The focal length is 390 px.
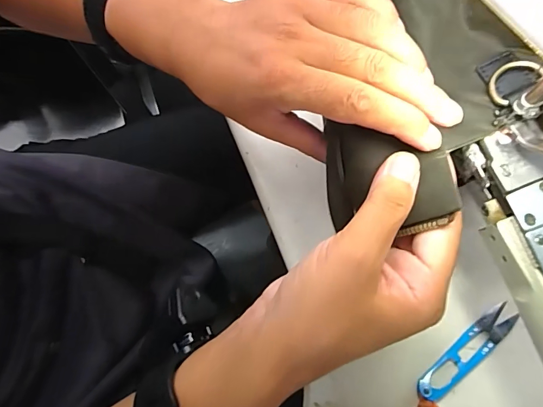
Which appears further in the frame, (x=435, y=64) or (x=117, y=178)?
(x=117, y=178)

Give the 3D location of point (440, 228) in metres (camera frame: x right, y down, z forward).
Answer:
(0.087, 0.013, 0.196)

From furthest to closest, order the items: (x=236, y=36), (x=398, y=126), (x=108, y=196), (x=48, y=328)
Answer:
(x=108, y=196)
(x=48, y=328)
(x=236, y=36)
(x=398, y=126)

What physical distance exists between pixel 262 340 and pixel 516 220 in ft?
0.483

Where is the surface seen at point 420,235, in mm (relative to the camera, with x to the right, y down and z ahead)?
(79, 17, 201)

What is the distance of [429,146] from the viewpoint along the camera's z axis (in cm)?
20.1

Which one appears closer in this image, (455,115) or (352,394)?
(455,115)

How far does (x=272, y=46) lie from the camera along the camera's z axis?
0.651 feet

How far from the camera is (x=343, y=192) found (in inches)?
9.13

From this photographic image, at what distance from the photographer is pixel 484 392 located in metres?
0.306

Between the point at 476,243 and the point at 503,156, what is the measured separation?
0.144 m

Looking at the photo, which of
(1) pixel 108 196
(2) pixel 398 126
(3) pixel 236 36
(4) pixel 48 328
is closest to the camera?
(2) pixel 398 126

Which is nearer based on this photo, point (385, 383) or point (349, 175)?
point (349, 175)

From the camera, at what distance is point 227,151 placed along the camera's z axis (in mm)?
492

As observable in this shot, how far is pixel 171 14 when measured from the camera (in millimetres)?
240

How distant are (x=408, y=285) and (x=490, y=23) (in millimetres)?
155

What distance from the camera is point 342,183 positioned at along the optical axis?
232 mm

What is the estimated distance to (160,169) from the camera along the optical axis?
0.489 meters

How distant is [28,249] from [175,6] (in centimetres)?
28.1

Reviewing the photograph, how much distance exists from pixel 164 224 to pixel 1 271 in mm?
180

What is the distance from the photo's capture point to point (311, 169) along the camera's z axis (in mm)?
352

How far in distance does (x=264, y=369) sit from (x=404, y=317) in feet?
0.241

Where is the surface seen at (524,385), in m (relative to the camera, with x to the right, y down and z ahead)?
(0.201, 0.144, 0.303)
